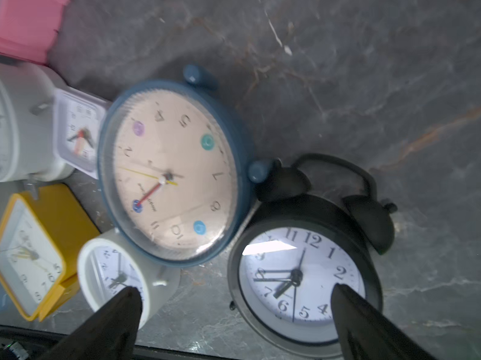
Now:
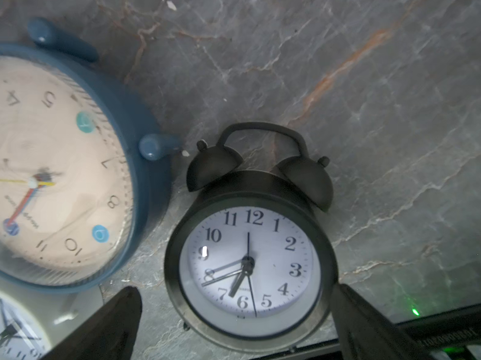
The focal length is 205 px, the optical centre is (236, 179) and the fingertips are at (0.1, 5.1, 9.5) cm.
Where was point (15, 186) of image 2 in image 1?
[147, 178]
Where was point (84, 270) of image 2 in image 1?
[181, 251]
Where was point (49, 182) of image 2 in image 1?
[172, 181]
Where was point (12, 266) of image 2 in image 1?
[134, 234]
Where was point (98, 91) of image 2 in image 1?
[226, 123]
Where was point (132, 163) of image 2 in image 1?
[241, 183]
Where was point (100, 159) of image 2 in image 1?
[212, 172]
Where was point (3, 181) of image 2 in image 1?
[140, 174]
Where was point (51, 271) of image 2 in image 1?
[157, 245]
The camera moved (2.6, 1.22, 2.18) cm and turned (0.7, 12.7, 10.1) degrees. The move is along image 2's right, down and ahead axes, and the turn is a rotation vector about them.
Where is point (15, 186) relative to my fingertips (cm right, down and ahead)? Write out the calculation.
Same point in image 1: (147, 178)
Lens distortion: small
Without the rotation = (147, 178) rotated by (-0.7, -12.7, -10.1) degrees = (88, 203)
Disparity in x = 88 - 15 = 73 px
Pixels from centre = 88 - 236 = -148 px
Depth = (focal length * move right - pixels from centre * move ahead) / disparity = (205 * 2.6 - (-148) * 2.18) / 73 = (533 - (-322.64)) / 73 = 855.64 / 73 = 11.7 cm
Right of the camera = (x - centre x) * depth / focal length = (15 - 236) * 11.7 / 205 = -12.6 cm
Down from the camera = (y - centre y) * depth / focal length = (186 - 179) * 11.7 / 205 = 0.4 cm
From the fingertips = (right, down, depth) - fingertips = (-12.6, 0.4, 11.7) - (0.1, 5.1, 9.5) = (-12.7, -4.7, 2.2) cm
Would the fingertips close on that exact spot? no
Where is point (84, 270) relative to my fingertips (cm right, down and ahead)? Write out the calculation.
Same point in image 1: (181, 251)
Lens distortion: small
Without the rotation = (181, 251) rotated by (-0.7, -12.7, -10.1) degrees = (144, 273)
Disparity in x = 144 - 84 = 60 px
Pixels from centre = 144 - 236 = -92 px
Depth = (focal length * move right - pixels from centre * move ahead) / disparity = (205 * 2.6 - (-92) * 2.18) / 60 = (533 - (-200.56)) / 60 = 733.56 / 60 = 12.2 cm
Right of the camera ≈ -9.0 cm
Down from the camera ≈ 5.1 cm
From the fingertips = (right, down, depth) - fingertips = (-9.0, 5.1, 12.2) - (0.1, 5.1, 9.5) = (-9.1, 0.0, 2.7) cm
Would the fingertips close on that exact spot? no
